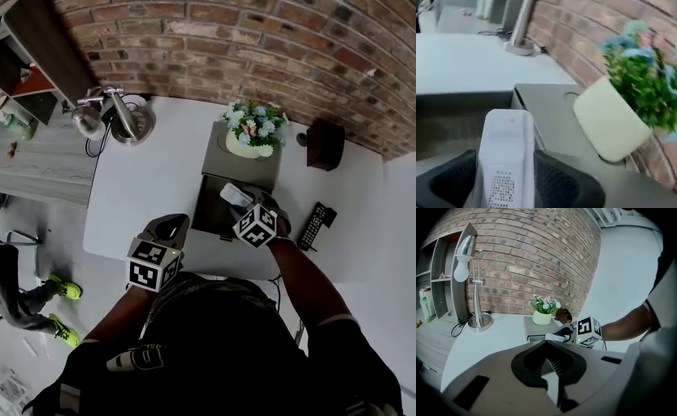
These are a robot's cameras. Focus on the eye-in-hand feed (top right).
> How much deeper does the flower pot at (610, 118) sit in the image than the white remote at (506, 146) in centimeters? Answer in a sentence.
Subtracting the depth of the white remote at (506, 146) from that of the flower pot at (610, 118) gives 8 cm.
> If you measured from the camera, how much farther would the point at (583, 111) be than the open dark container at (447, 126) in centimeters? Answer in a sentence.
With the open dark container at (447, 126) set to zero depth, the point at (583, 111) sits at 7 cm.
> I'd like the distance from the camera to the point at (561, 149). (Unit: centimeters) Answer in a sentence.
In camera coordinates, the point at (561, 149) has a depth of 16 cm.
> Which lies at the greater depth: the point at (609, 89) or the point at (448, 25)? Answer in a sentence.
In this photo, of the point at (609, 89) and the point at (448, 25), the more distant one is the point at (448, 25).
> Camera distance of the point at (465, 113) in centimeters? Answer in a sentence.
The distance from the camera to the point at (465, 113) is 16 cm.
